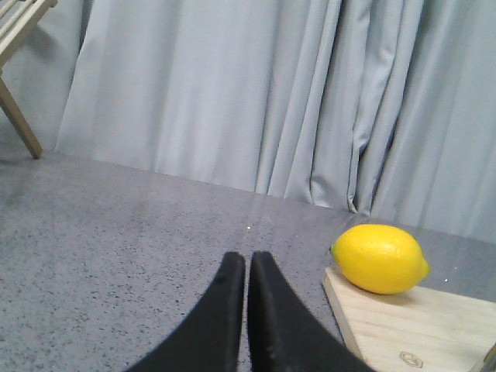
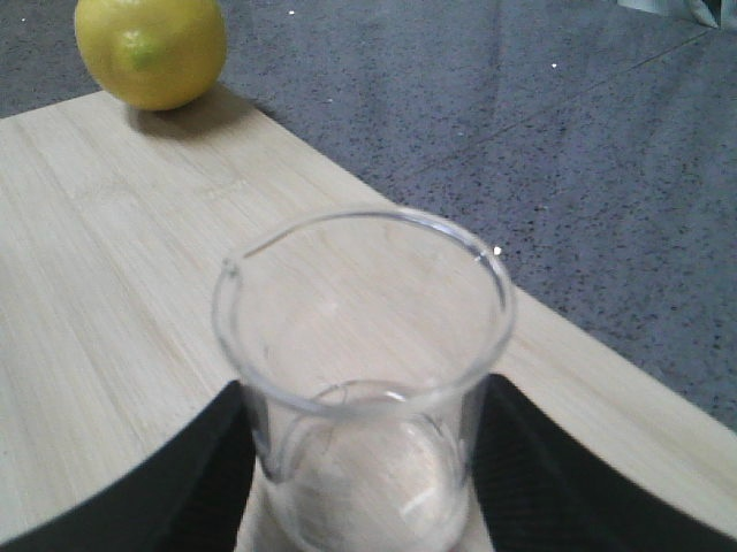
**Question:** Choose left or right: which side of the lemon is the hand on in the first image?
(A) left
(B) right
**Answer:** (A) left

